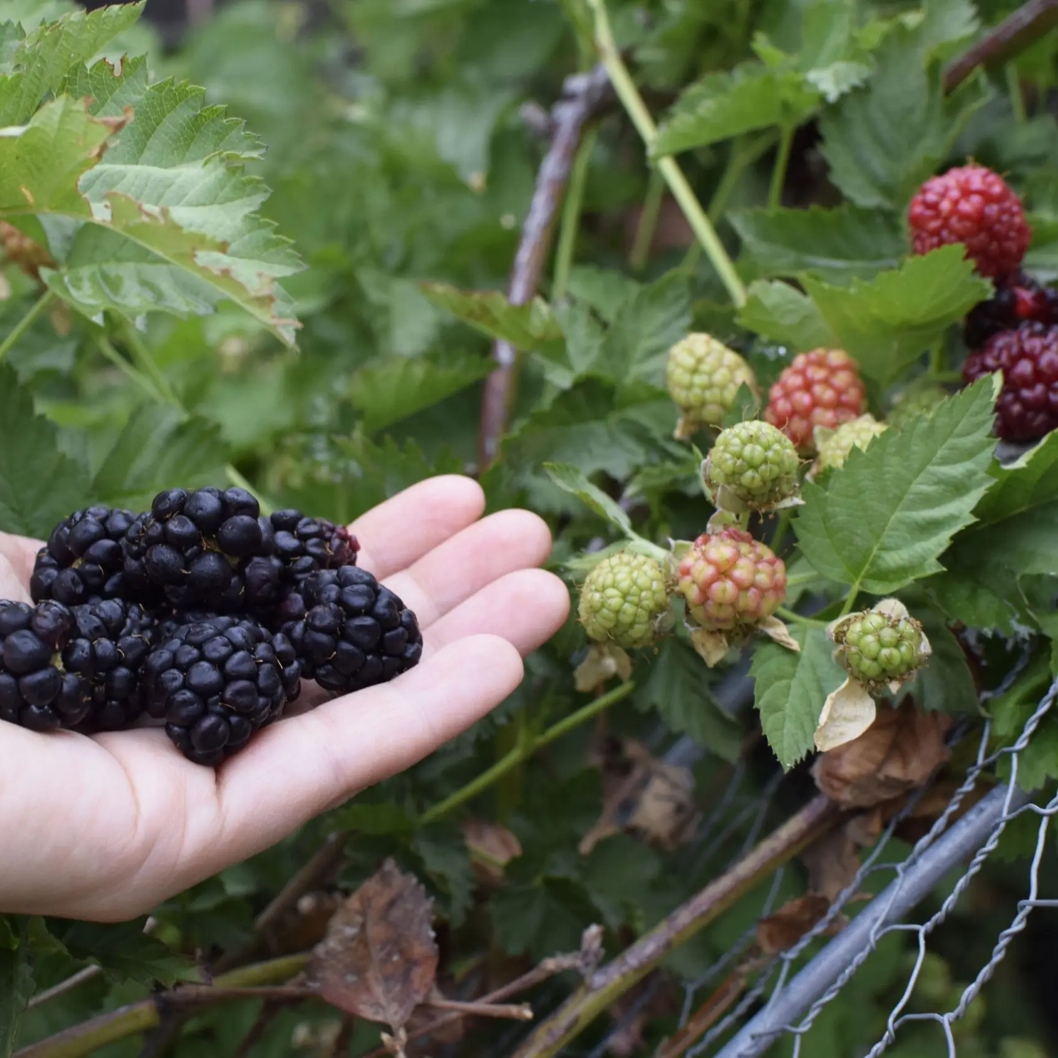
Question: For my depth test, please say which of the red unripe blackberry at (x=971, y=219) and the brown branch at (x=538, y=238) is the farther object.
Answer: The brown branch

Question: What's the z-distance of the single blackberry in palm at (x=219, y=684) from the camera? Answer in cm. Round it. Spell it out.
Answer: Thirty-one centimetres

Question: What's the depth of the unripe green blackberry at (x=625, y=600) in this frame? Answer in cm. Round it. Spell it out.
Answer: Thirty-one centimetres

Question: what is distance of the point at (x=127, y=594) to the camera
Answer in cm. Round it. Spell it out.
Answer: Thirty-four centimetres

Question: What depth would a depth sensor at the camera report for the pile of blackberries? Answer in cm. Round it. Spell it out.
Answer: Thirty-three centimetres

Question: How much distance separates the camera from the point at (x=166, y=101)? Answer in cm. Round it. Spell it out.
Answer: Thirty-one centimetres

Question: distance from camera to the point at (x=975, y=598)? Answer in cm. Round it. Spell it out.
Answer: Thirty-two centimetres

